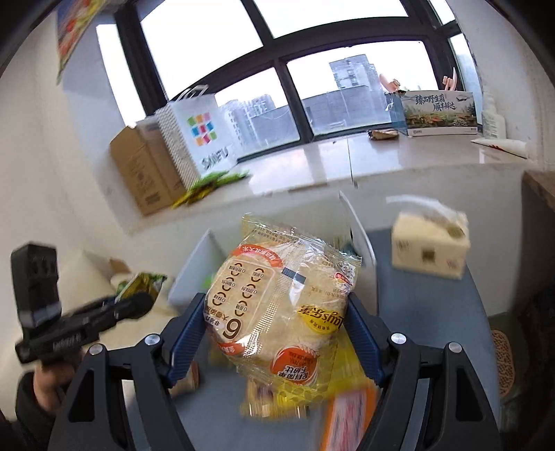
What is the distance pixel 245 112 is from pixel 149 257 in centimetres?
81.7

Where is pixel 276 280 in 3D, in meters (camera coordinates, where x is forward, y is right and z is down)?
(0.105, 0.001, 0.020)

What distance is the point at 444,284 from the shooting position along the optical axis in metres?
0.256

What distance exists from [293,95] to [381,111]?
0.391 metres

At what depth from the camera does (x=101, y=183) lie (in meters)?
0.668

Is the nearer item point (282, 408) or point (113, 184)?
point (282, 408)

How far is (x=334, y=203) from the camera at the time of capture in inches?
15.22

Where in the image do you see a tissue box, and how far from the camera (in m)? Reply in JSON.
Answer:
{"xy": [430, 250], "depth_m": 0.261}

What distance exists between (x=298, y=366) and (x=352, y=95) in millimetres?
986

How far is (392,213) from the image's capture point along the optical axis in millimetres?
408

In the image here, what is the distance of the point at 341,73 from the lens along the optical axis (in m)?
0.669

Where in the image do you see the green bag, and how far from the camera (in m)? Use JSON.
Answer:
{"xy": [138, 284], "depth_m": 0.170}

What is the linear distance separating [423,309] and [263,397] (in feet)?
0.826

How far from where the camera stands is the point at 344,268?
112 millimetres

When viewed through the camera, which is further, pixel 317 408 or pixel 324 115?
pixel 324 115

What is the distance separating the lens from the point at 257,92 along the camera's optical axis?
2.725 feet

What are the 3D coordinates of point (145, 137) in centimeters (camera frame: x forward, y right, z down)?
(64.2, -49.5, -39.7)

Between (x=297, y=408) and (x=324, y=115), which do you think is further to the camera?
(x=324, y=115)

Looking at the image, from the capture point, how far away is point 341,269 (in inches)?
4.35
